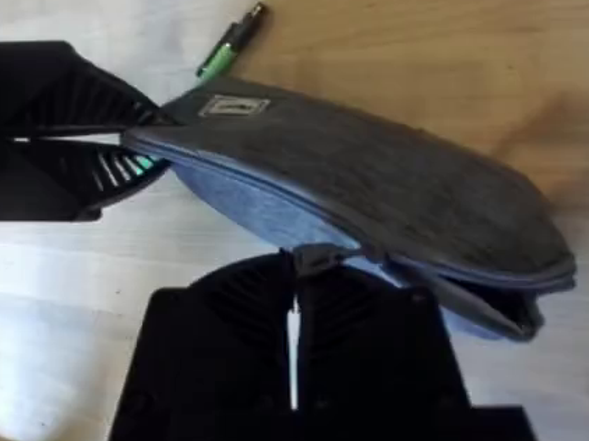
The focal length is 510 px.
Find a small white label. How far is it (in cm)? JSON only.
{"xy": [224, 105], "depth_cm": 27.5}
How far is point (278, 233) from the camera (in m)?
0.281
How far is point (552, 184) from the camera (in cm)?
26.1
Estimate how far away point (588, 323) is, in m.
0.259
